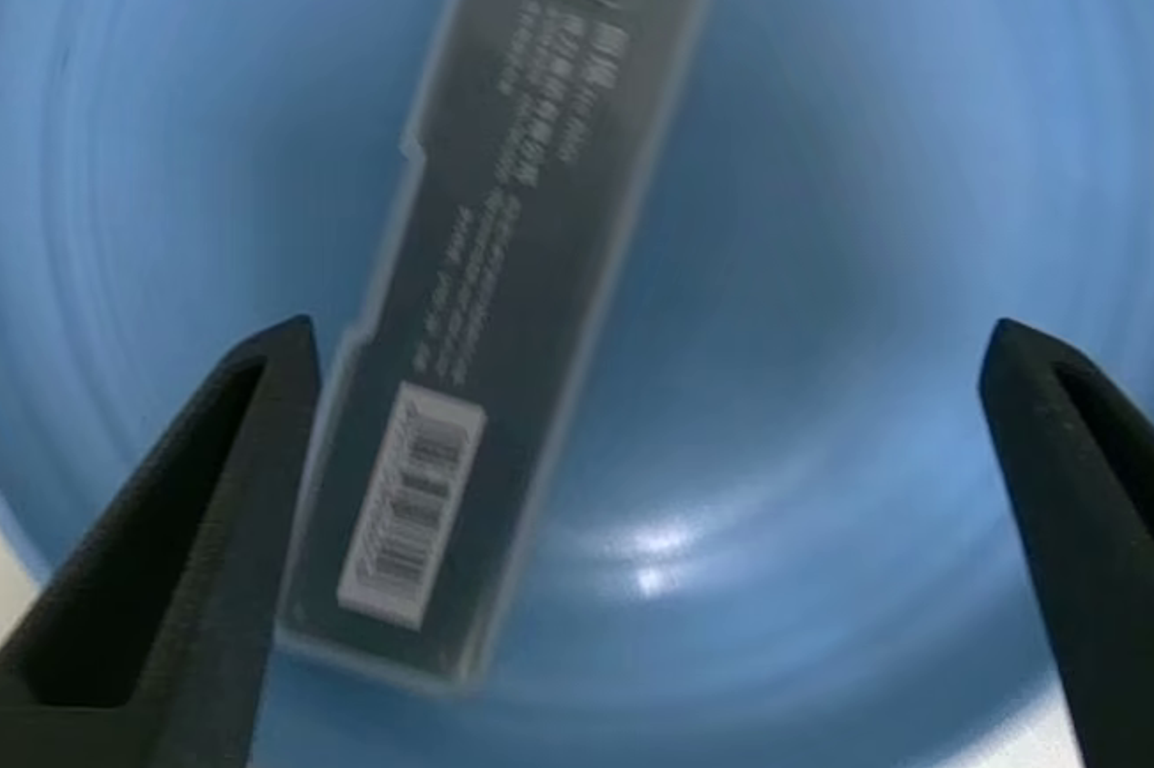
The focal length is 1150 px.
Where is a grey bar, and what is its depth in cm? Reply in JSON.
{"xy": [512, 253], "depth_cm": 17.0}
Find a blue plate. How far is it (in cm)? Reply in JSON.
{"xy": [995, 119], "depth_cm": 18.5}
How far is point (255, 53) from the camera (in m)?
0.185
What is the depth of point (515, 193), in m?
0.169
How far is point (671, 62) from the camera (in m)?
0.168
